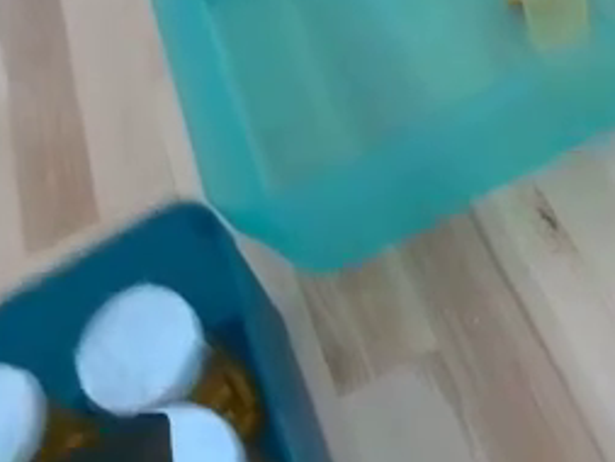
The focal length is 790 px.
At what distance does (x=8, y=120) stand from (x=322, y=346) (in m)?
0.274

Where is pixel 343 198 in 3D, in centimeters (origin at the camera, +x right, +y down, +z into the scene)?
(1.4, -1.1, 29.4)

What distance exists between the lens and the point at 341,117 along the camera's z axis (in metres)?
0.381

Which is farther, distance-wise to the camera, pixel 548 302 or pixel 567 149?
pixel 567 149

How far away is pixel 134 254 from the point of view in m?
0.310

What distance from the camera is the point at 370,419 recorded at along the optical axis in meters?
0.296

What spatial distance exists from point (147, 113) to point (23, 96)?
105 millimetres

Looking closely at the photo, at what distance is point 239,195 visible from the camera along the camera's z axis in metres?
0.341

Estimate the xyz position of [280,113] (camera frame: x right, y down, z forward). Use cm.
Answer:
(-1.3, -5.7, 39.9)

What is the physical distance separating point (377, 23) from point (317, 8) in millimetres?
41

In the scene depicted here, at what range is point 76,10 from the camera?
518 millimetres

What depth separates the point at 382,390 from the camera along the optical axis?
11.82 inches

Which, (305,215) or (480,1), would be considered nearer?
(305,215)

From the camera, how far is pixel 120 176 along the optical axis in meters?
0.422

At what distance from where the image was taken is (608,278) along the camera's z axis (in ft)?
0.943

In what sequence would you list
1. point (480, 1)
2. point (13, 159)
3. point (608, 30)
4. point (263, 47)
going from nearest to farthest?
point (608, 30)
point (480, 1)
point (263, 47)
point (13, 159)

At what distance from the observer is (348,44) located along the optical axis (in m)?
0.405

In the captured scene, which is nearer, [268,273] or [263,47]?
[268,273]

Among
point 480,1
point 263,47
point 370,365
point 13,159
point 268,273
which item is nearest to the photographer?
point 370,365

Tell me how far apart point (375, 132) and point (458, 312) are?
0.335 ft

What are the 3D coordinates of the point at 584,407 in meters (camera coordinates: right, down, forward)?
(0.096, 0.061, 0.267)

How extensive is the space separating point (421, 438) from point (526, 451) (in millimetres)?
38

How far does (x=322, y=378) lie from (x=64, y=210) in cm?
18.9
